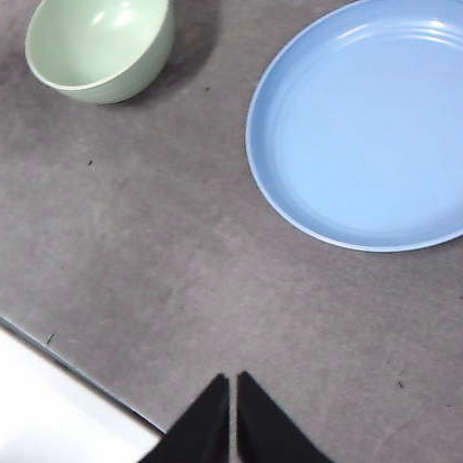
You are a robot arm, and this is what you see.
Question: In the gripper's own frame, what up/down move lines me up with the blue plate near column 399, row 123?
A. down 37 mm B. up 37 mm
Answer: B

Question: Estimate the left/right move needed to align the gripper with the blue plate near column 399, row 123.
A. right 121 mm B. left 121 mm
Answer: A

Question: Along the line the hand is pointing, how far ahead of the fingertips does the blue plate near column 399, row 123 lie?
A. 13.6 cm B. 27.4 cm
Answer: B

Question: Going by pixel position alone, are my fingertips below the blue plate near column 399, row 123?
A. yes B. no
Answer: A

